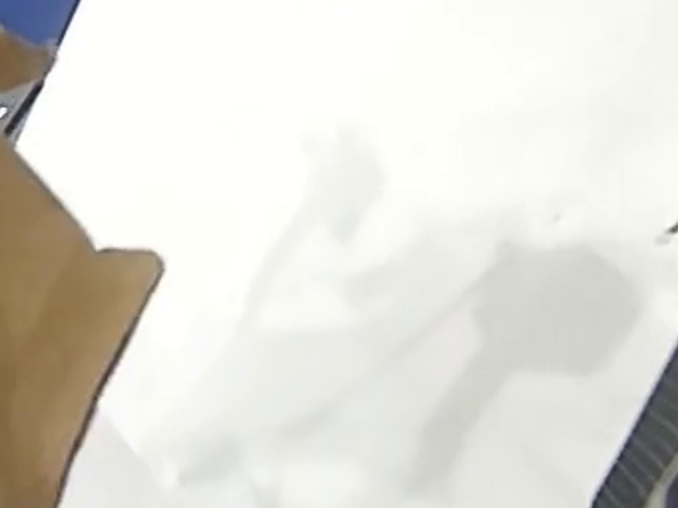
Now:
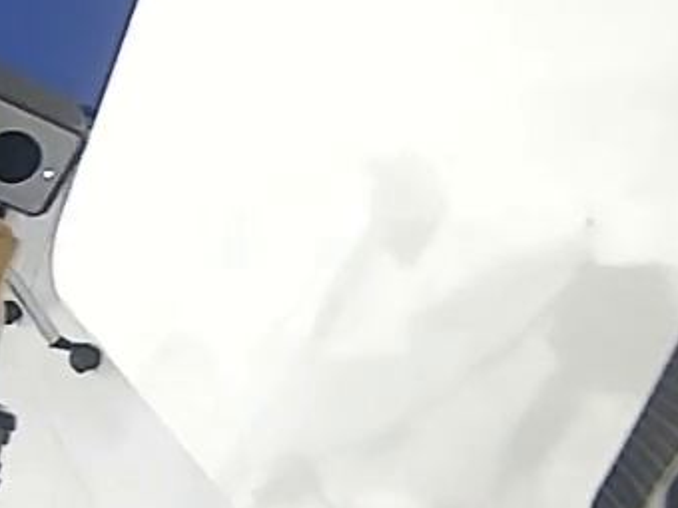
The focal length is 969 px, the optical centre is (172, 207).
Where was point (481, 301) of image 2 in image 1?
[426, 288]
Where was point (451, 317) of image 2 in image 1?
[395, 302]
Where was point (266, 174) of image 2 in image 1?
[213, 148]
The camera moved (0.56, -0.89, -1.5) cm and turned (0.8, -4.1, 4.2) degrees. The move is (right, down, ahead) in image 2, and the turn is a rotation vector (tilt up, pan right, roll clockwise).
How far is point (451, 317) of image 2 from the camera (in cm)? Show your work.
In image 1: (395, 302)
Lens distortion: small
Without the rotation = (395, 302) rotated by (-0.8, 4.1, -4.2) degrees = (477, 298)
Shift in x = 477 − 451 = 26 px
Pixels from centre = 477 − 172 = 305 px
Depth = (focal length × move right − pixels from centre × move ahead) ÷ shift = (969 × 0.56 − 305 × (-1.5)) ÷ 26 = (542.64 − (-457.5)) ÷ 26 = 1000.14 ÷ 26 = 38.5 cm
